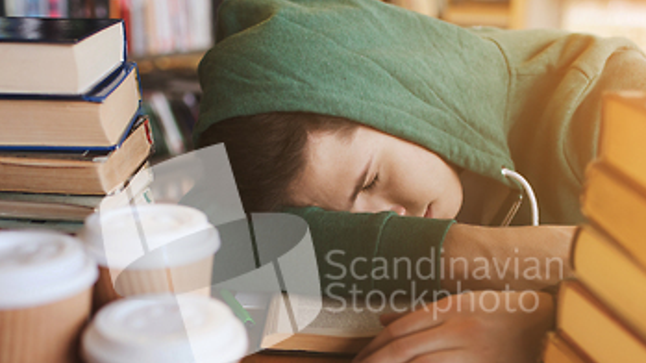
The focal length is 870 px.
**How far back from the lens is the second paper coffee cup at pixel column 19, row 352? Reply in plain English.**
From the lens, the second paper coffee cup at pixel column 19, row 352 is about 47.1 cm away.

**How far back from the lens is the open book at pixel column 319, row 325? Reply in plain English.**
From the lens, the open book at pixel column 319, row 325 is about 64.4 cm away.

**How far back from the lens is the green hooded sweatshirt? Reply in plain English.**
From the lens, the green hooded sweatshirt is about 88.5 cm away.

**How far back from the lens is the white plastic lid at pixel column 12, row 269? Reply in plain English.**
From the lens, the white plastic lid at pixel column 12, row 269 is about 45.8 cm away.

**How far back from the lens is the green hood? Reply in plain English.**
From the lens, the green hood is about 84.5 cm away.

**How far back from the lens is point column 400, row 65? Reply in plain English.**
From the lens, point column 400, row 65 is about 87.1 cm away.

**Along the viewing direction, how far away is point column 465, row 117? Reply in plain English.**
From the look of it, point column 465, row 117 is 92.9 cm from the camera.

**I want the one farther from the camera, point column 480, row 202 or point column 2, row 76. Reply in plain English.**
Checking point column 480, row 202 against point column 2, row 76, the farther from the camera turns out to be point column 480, row 202.

